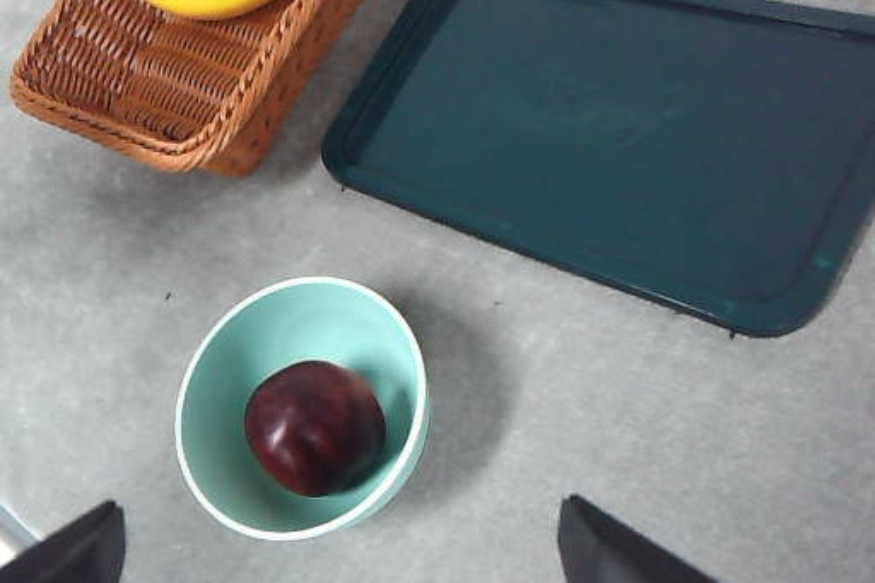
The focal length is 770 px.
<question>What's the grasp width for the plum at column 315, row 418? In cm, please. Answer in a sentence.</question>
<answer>Side to side, the width of the plum at column 315, row 418 is about 6 centimeters.</answer>
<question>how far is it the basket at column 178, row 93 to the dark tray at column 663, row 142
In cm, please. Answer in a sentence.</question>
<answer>The basket at column 178, row 93 and the dark tray at column 663, row 142 sit about 30 centimeters from each other.</answer>
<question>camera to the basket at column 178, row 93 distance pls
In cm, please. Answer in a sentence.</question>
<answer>The basket at column 178, row 93 is at a depth of 51 centimeters.</answer>
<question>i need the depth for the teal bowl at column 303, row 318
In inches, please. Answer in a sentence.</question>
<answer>The estimated depth of the teal bowl at column 303, row 318 from the camera is 15 inches.</answer>
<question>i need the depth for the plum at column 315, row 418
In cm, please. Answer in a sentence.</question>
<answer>The camera sees the plum at column 315, row 418 at a depth of 33 centimeters.</answer>
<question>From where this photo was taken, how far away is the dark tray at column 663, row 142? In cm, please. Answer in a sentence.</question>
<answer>The dark tray at column 663, row 142 lies at roughly 37 centimeters from the camera.</answer>
